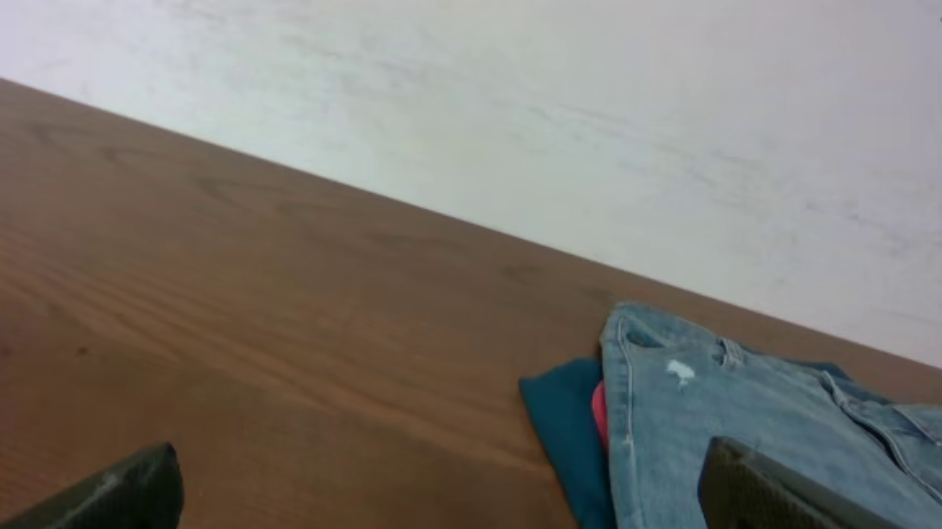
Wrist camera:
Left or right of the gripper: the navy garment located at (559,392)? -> right
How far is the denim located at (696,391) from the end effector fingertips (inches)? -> 13.0 in
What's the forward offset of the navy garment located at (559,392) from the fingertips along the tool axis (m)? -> 0.233 m
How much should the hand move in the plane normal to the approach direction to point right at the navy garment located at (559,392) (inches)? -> 3.3 in to the right / 5.7 in down
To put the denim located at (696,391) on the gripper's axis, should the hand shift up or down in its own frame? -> down
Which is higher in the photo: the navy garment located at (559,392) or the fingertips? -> the navy garment located at (559,392)
